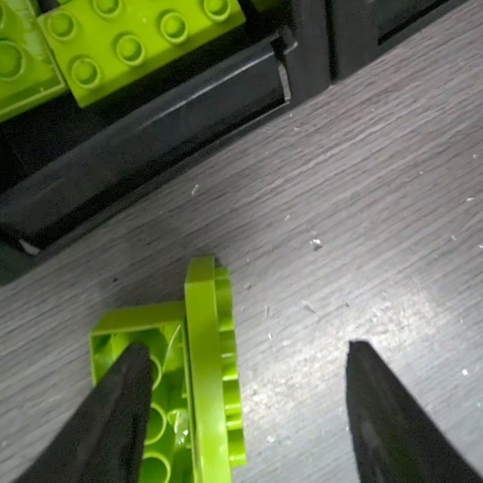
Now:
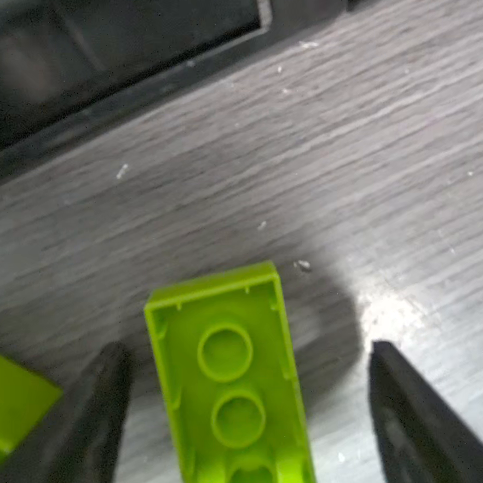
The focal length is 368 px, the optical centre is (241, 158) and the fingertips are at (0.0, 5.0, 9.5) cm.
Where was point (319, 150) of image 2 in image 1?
[320, 165]
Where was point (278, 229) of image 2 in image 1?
[298, 219]
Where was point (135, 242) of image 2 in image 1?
[205, 235]
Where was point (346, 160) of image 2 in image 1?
[338, 170]
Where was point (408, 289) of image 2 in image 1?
[387, 253]
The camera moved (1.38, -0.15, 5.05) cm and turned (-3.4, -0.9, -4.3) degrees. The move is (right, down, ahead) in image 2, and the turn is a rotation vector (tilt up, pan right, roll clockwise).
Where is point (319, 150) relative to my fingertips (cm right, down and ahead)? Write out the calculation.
In image 1: (320, 165)
Lens distortion: small
Corrected for the turn = (320, 165) rotated by (3.4, 0.9, 4.3) degrees = (326, 149)
Shift in x = 326 - 319 = 7 px, too small to triangulate
Depth ≈ 9.6 cm
Right of the camera = (x - centre x) * depth / focal length = (319 - 241) * 9.6 / 368 = 2.0 cm
Down from the camera = (y - centre y) * depth / focal length = (150 - 158) * 9.6 / 368 = -0.2 cm
Offset = (right, down, depth) - fingertips = (2.0, -0.2, 9.6) - (0.0, 5.0, 9.5) = (2.0, -5.2, 0.1) cm
Is that point where the fingertips would close? no
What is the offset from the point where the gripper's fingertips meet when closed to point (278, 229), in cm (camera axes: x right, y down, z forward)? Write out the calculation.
In image 1: (298, 219)
Lens distortion: small
Corrected for the turn = (298, 219) rotated by (3.4, 0.9, 4.3) degrees = (300, 201)
Shift in y = 201 - 229 = -28 px
Pixels from centre = 201 - 158 = 43 px
Depth = (focal length * move down - pixels from centre * move ahead) / shift = (368 * (-0.15) - 43 * 5.05) / (-28) = (-55.2 - 217.15) / (-28) = -272.35 / (-28) = 9.7 cm
Right of the camera = (x - centre x) * depth / focal length = (278 - 241) * 9.7 / 368 = 1.0 cm
Down from the camera = (y - centre y) * depth / focal length = (229 - 158) * 9.7 / 368 = 1.9 cm
Offset = (right, down, depth) - fingertips = (1.0, 1.9, 9.7) - (0.0, 5.0, 9.5) = (1.0, -3.1, 0.2) cm
Is that point where the fingertips would close? no
